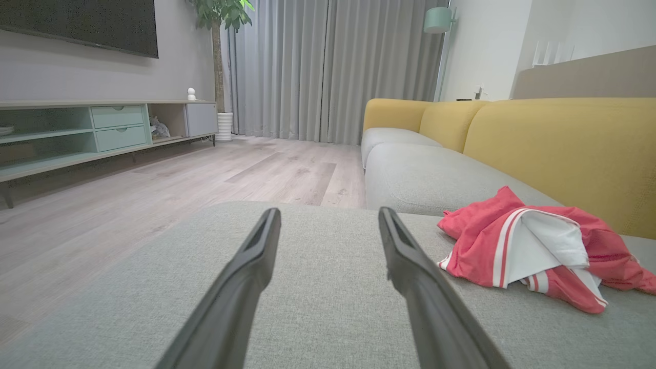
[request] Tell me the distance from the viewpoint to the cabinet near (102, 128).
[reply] 1.59 m
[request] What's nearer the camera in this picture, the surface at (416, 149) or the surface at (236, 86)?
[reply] the surface at (416, 149)
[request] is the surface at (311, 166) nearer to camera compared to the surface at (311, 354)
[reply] no
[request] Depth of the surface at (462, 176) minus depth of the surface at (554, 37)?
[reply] -0.66 m
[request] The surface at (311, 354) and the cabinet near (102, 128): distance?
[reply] 2.09 m
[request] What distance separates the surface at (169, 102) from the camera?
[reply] 2.13 m
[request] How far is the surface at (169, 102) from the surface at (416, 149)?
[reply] 2.09 m
